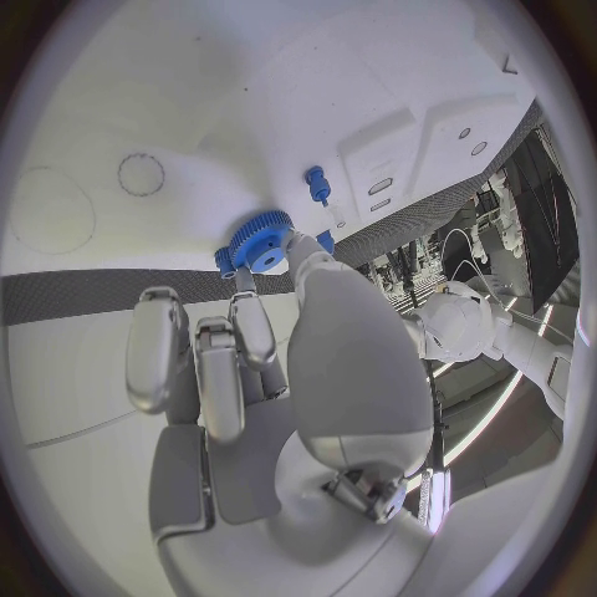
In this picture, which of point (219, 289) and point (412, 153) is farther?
point (219, 289)

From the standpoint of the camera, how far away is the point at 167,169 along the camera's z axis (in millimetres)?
58

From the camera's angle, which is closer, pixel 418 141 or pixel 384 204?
pixel 418 141

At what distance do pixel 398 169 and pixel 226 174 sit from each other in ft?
0.441

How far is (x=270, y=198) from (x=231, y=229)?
0.130ft

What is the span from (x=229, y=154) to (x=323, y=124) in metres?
0.051

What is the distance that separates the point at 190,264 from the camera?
0.155 metres

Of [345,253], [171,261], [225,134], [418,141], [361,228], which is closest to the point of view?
[225,134]

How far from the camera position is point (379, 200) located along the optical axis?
15.4 centimetres

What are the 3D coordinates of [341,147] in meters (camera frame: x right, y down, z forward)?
(0.030, -0.076, 0.087)

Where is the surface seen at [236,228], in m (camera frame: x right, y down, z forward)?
(-0.047, -0.048, 0.132)

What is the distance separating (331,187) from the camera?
125 millimetres

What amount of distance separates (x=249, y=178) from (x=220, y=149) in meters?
0.027

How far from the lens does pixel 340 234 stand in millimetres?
233

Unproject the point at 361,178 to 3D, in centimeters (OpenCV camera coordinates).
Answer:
(5.4, -7.6, 11.4)

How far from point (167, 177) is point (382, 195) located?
0.177 meters

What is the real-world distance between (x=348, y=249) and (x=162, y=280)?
337 mm

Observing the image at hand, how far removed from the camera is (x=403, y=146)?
0.087 meters

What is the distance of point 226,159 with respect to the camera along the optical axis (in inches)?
2.81

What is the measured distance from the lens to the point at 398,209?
0.202 metres

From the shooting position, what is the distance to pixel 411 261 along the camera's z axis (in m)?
0.633

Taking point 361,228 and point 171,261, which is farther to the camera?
point 361,228

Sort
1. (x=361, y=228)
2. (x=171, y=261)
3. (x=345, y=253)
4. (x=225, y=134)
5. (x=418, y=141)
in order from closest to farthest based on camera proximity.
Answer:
1. (x=225, y=134)
2. (x=418, y=141)
3. (x=171, y=261)
4. (x=361, y=228)
5. (x=345, y=253)
